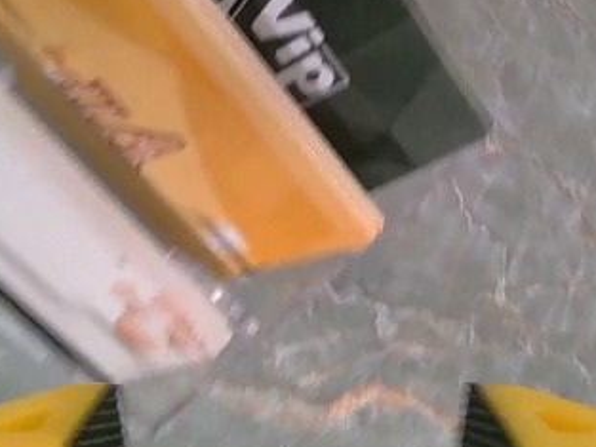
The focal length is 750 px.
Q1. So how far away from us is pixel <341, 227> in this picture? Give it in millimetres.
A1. That's 161 mm.

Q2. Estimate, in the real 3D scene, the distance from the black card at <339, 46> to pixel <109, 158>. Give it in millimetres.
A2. ~54 mm

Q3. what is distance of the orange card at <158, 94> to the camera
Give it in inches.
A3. 5.8 in, roughly.

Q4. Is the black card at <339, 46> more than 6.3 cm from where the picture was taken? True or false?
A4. true

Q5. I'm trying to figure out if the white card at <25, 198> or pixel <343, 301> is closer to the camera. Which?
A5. Should be the white card at <25, 198>.

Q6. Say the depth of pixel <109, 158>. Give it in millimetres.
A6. Approximately 158 mm.

